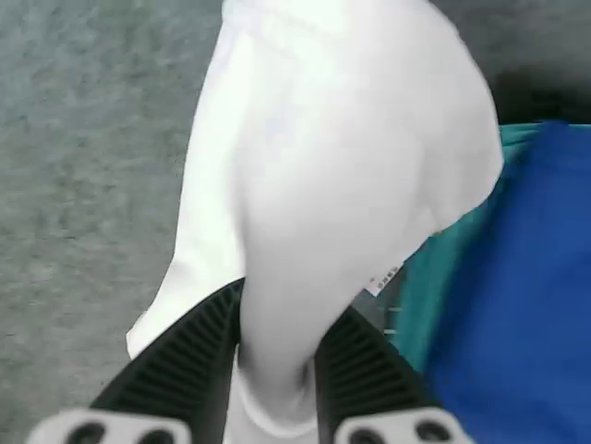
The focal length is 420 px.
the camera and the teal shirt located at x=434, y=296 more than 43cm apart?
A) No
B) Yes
A
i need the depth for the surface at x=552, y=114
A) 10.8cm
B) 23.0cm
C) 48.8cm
B
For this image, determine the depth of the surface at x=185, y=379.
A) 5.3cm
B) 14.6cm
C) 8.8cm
C
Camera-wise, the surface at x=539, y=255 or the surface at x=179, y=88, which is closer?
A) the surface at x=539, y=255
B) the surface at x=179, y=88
A
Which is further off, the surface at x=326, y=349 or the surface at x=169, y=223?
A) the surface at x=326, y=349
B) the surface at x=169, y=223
B
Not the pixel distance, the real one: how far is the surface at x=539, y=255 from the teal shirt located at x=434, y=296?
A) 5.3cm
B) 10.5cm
A
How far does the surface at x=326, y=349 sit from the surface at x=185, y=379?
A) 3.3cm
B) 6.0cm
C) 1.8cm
A
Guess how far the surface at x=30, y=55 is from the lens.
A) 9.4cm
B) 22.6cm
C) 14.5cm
B
